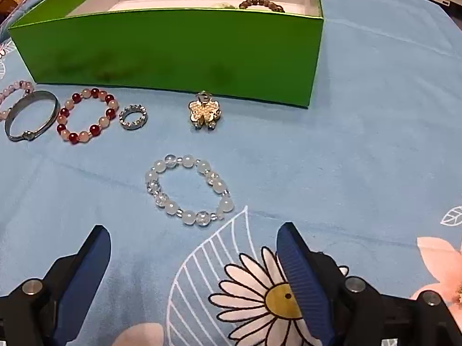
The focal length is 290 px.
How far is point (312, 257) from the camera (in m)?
0.089
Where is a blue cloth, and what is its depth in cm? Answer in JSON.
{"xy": [408, 146], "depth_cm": 16.9}
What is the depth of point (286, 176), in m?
0.169
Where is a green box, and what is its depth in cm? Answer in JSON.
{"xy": [162, 20], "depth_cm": 17.7}
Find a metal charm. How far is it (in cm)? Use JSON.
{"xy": [203, 110], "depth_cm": 19.5}
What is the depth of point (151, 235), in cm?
15.5
